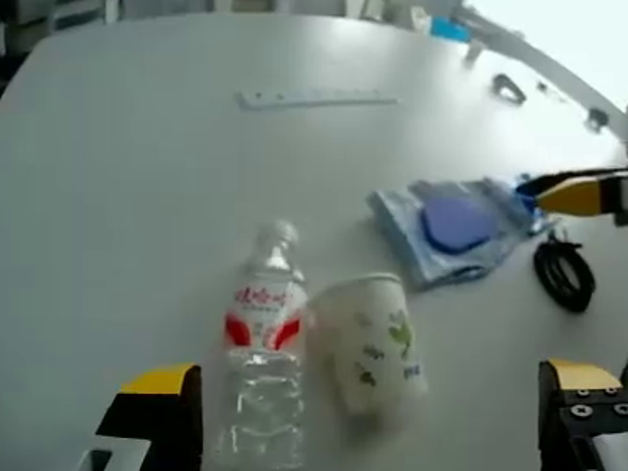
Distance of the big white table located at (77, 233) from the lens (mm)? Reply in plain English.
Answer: The depth of the big white table located at (77, 233) is 259 millimetres.
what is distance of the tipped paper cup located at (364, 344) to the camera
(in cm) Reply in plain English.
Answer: In this image, the depth of the tipped paper cup located at (364, 344) is roughly 19.1 centimetres.
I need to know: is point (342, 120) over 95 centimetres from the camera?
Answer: No
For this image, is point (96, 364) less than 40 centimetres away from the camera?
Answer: Yes
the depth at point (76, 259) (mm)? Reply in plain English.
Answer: Looking through the camera, point (76, 259) is about 242 millimetres away.
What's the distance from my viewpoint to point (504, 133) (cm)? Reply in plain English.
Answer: Point (504, 133) is at a depth of 61.7 centimetres.
